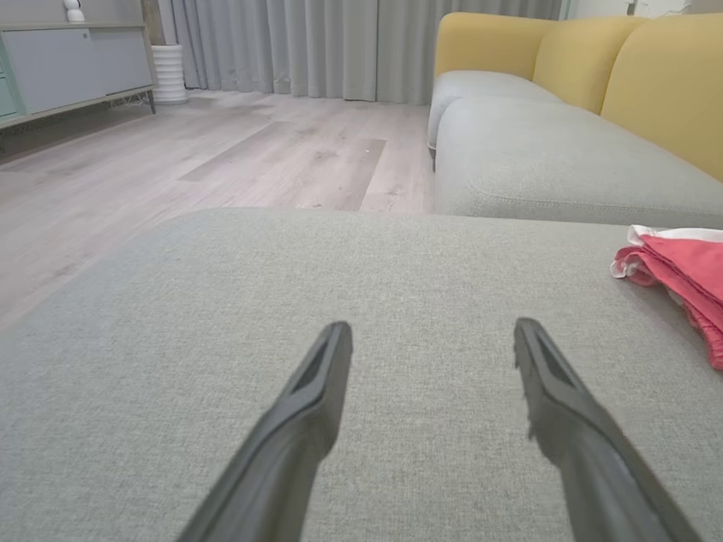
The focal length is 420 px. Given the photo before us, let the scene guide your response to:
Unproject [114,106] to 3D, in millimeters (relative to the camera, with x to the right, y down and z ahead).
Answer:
(-1659, -1113, 3153)

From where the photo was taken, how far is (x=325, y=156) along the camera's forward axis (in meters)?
2.139

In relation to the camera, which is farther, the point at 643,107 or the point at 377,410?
the point at 643,107

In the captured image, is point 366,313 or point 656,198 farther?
point 656,198

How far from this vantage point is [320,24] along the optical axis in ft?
11.779

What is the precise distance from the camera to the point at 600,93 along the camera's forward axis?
5.103 ft

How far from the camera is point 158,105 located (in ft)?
10.471

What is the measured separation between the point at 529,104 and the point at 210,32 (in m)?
3.261

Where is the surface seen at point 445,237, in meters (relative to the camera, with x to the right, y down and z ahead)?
(0.086, -0.035, 0.426)

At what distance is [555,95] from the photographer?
2041 mm

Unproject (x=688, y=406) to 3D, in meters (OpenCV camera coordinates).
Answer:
(0.194, 0.081, 0.216)

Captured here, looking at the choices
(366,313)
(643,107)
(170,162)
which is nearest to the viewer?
(366,313)

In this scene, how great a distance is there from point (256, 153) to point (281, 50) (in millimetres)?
2029

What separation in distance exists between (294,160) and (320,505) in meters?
1.969

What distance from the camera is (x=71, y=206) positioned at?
61.61 inches

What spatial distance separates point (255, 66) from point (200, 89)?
523mm

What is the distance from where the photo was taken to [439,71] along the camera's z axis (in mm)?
2857

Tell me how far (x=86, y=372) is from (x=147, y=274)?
123mm

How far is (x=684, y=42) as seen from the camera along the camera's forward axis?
1016mm

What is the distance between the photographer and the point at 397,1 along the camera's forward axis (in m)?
3.435

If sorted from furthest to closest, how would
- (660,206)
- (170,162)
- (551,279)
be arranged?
(170,162) > (660,206) > (551,279)

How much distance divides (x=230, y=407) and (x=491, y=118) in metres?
1.106

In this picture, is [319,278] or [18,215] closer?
[319,278]
